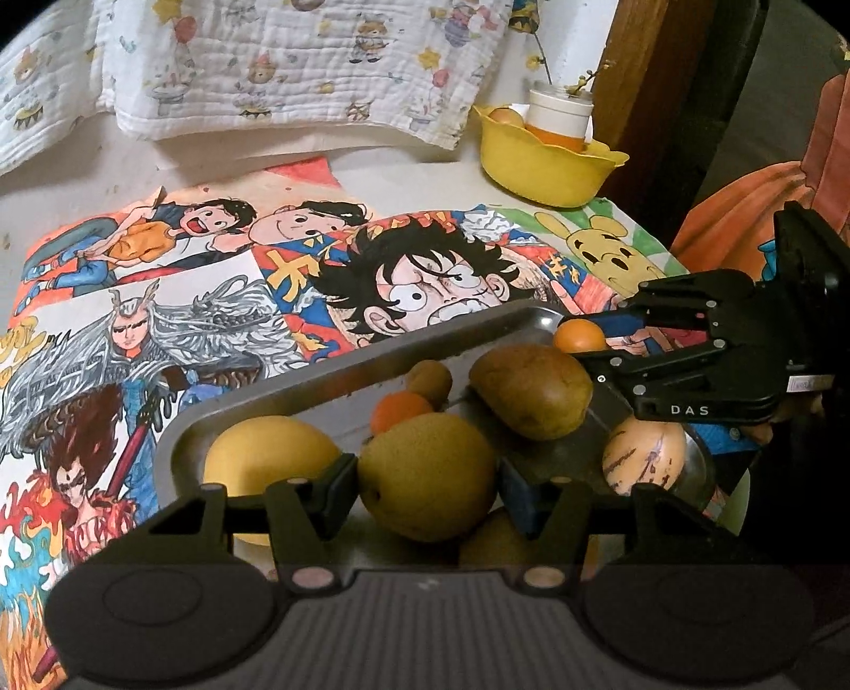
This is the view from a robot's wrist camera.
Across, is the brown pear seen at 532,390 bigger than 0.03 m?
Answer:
yep
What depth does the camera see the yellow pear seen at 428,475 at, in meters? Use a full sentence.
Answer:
The yellow pear seen at 428,475 appears at a camera distance of 0.13 m.
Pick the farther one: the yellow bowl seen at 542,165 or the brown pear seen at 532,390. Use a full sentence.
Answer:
Seen from the camera, of the yellow bowl seen at 542,165 and the brown pear seen at 532,390 the further one is the yellow bowl.
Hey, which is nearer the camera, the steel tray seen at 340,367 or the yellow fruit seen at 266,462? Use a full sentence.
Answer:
Between the yellow fruit seen at 266,462 and the steel tray seen at 340,367, the nearer to the camera turns out to be the yellow fruit.
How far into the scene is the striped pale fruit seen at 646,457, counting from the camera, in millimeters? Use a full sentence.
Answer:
From the lens, the striped pale fruit seen at 646,457 is about 178 mm away.
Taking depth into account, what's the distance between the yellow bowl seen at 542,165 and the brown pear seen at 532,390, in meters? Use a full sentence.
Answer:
Measured point to point, the yellow bowl seen at 542,165 and the brown pear seen at 532,390 are 0.34 m apart.
